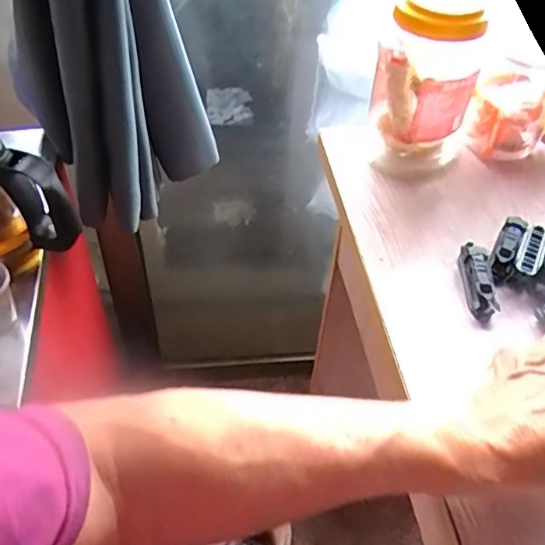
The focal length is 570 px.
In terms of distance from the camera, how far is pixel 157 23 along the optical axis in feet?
1.742

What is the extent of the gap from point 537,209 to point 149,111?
40.8cm

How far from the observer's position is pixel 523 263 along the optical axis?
19.09 inches

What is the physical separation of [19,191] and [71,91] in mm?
117

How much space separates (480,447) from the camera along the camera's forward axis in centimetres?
32.8

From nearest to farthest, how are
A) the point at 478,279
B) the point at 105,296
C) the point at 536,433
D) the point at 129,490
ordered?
the point at 129,490
the point at 536,433
the point at 478,279
the point at 105,296

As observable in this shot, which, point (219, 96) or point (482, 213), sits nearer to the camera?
point (482, 213)

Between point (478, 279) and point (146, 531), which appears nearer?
point (146, 531)

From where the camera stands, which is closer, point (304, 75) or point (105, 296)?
point (304, 75)

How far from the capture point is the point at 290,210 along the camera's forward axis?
3.303ft

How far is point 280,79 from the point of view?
3.258 ft

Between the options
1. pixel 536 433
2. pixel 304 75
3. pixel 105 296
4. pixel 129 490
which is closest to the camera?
pixel 129 490

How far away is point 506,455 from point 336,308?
526 mm

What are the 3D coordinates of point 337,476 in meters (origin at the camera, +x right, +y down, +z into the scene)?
(0.036, 0.114, 0.325)

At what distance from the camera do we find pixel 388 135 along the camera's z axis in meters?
0.584

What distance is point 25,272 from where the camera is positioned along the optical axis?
0.569 meters

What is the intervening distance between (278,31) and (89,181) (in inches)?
17.57

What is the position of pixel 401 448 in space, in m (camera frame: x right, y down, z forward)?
(0.072, 0.098, 0.324)

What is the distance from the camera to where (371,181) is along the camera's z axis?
0.587 meters

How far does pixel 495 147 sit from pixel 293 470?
43.5cm

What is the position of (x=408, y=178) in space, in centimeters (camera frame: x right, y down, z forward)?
(13.9, -9.6, 58.5)

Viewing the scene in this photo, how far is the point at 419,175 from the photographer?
1.927 ft

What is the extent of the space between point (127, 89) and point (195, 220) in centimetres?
81.2
